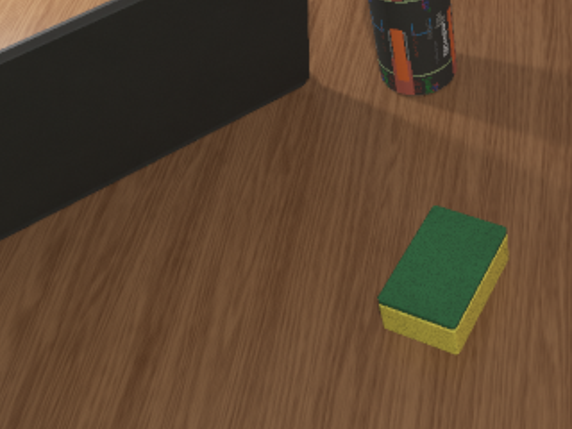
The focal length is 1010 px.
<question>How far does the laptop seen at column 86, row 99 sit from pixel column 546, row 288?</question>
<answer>34.8 cm.</answer>
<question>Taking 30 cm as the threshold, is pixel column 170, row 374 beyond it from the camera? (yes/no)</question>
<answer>Yes.</answer>
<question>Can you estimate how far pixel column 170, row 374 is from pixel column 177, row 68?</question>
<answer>22.0 cm.</answer>
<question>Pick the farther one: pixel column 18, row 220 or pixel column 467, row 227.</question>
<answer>Pixel column 18, row 220.</answer>
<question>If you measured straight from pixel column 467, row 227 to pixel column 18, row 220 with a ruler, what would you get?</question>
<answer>35.3 cm.</answer>
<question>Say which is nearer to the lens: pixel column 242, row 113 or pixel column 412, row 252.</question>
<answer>Pixel column 412, row 252.</answer>
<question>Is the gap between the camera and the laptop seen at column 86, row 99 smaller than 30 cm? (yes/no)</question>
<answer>No.</answer>
